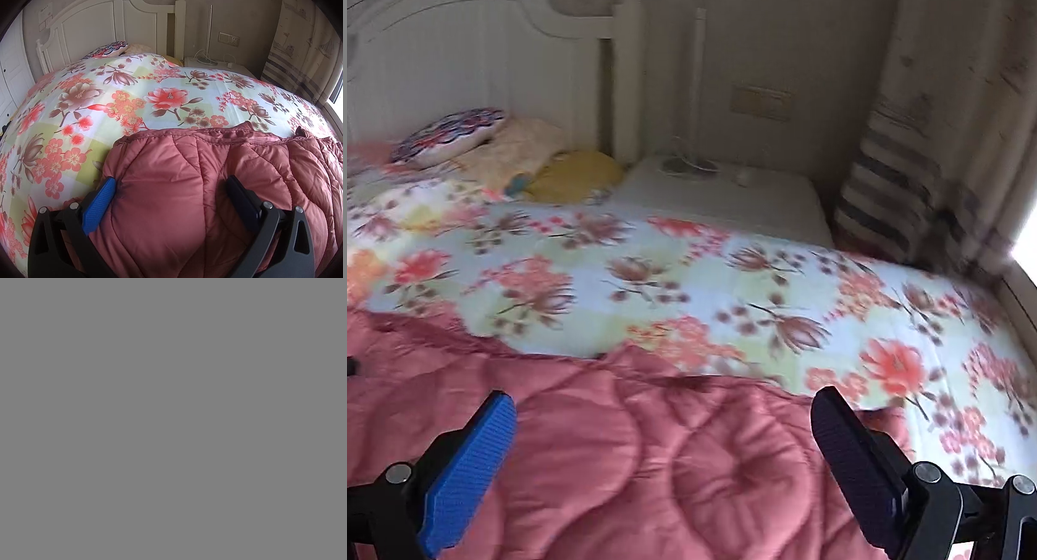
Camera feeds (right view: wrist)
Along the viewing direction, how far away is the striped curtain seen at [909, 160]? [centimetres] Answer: Close to 69.2 centimetres.
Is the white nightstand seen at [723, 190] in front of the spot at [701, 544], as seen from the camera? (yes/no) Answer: no
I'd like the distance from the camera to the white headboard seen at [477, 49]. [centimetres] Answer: I'd say 92.6 centimetres.
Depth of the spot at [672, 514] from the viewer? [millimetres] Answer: Looks like 146 millimetres.
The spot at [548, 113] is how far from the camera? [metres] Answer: Roughly 1.044 metres.
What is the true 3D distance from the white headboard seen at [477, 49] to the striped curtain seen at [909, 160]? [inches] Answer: I'd say 50.1 inches.
